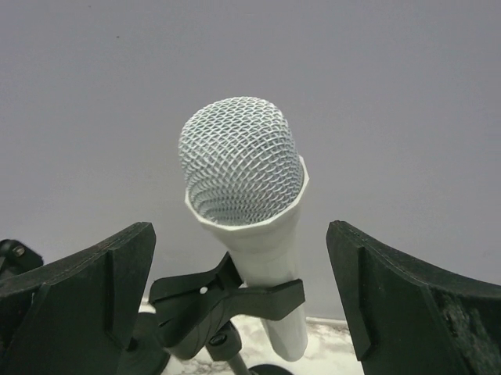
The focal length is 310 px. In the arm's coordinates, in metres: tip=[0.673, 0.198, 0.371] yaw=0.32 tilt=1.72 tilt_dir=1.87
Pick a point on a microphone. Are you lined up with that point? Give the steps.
Microphone: pixel (244, 168)
Spot straight below the gripper: (240, 229)
Gap right in the image ≈ 0.011 m
Gap up in the image ≈ -0.021 m (as if seen from straight overhead; perspective puts the point's pixel above the landing spot)
Image right, in the arm's axes = (cos(yaw), sin(yaw)) = (cos(0.32), sin(0.32)) = (0.949, 0.315)
Image up, in the arm's axes = (-sin(yaw), cos(yaw)) = (-0.315, 0.949)
Move = gap right × image right + gap up × image up = 0.011 × (0.949, 0.315) + (-0.021) × (-0.315, 0.949) = (0.017, -0.016) m
New position = tip + move = (0.673, 0.198) + (0.017, -0.016) = (0.690, 0.182) m
Distance to move = √(0.017² + (-0.016)²) = 0.023 m
Lined up (within 0.02 m)? 0.023 ≥ 0.02, so no
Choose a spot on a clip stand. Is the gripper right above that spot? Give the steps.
Clip stand: pixel (196, 305)
Spot straight below the gripper: (240, 229)
Gap right in the image ≈ -0.029 m
Gap up in the image ≈ -0.020 m
Image right, in the arm's axes = (cos(yaw), sin(yaw)) = (cos(0.32), sin(0.32)) = (0.949, 0.315)
Image up, in the arm's axes = (-sin(yaw), cos(yaw)) = (-0.315, 0.949)
Move = gap right × image right + gap up × image up = -0.029 × (0.949, 0.315) + (-0.020) × (-0.315, 0.949) = (-0.021, -0.028) m
New position = tip + move = (0.673, 0.198) + (-0.021, -0.028) = (0.652, 0.170) m
Distance to move = √((-0.021)² + (-0.028)²) = 0.035 m
Lined up (within 0.02 m)? 0.035 ≥ 0.02, so no
